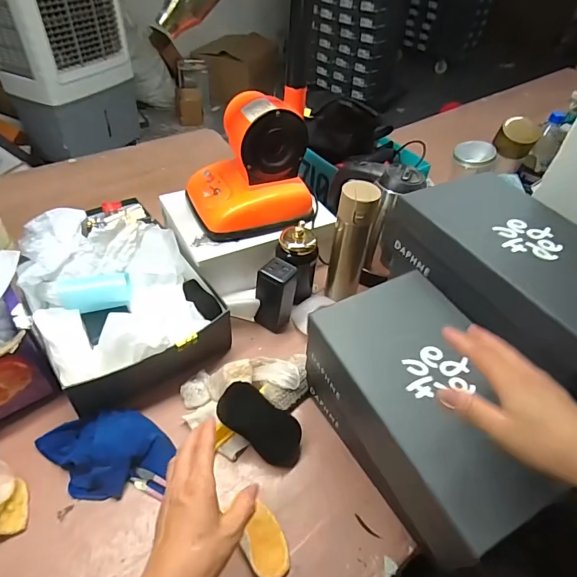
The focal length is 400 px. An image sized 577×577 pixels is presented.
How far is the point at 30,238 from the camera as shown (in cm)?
71.1

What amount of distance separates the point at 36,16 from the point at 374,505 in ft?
7.411

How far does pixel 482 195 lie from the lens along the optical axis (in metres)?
0.550

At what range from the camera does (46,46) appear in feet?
6.099

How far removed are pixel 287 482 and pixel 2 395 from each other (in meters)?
0.412

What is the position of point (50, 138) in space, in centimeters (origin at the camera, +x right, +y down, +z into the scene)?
(-125.5, -79.0, 212.6)

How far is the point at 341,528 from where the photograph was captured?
51.9 cm

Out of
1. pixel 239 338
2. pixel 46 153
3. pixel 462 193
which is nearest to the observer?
pixel 462 193

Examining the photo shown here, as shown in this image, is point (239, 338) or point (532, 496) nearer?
point (532, 496)

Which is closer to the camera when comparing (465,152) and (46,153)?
(465,152)

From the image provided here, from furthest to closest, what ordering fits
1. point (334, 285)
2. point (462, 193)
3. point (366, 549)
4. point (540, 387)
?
point (334, 285) → point (462, 193) → point (366, 549) → point (540, 387)

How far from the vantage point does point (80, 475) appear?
20.79 inches

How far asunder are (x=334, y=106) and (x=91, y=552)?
0.900 metres

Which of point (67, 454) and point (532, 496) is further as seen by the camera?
point (67, 454)

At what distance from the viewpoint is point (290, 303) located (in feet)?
2.312

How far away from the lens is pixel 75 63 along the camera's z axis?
6.592 feet

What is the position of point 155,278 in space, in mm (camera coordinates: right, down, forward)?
(-236, -18, 718)

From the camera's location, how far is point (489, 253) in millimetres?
480

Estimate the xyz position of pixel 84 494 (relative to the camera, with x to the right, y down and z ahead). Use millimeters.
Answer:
(-265, 268, 523)

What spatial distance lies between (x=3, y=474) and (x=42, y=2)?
2077 millimetres

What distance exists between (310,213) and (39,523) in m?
0.633

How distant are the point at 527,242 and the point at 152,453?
1.852 ft

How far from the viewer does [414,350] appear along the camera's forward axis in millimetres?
479
